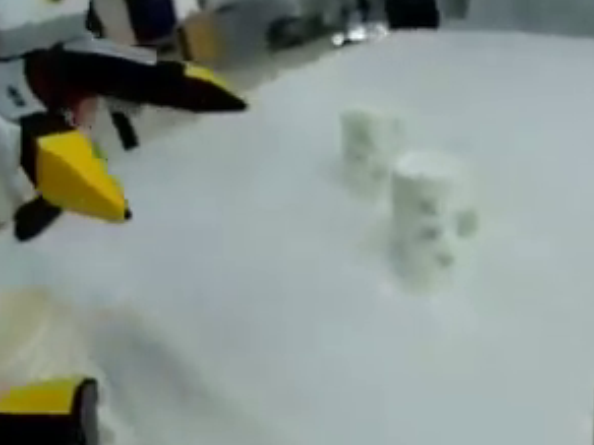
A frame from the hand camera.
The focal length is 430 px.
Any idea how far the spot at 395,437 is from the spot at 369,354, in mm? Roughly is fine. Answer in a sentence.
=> The direct distance between the spot at 395,437 and the spot at 369,354 works out to 60mm.
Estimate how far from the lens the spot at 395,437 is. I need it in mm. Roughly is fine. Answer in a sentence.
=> Judging by eye, the spot at 395,437 is 195mm from the camera.
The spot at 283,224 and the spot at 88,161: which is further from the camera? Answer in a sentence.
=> Comparing how far the spot at 283,224 and the spot at 88,161 are from the camera, the farther is the spot at 283,224.
